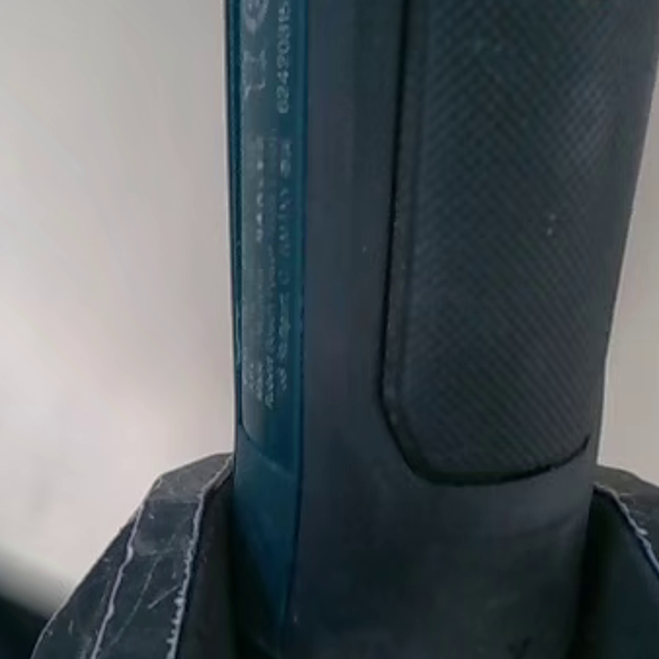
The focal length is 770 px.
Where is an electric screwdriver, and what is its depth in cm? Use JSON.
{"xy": [441, 82], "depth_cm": 5.5}
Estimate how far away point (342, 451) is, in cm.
6.4
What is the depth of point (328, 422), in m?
0.06
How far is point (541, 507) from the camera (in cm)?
6.8
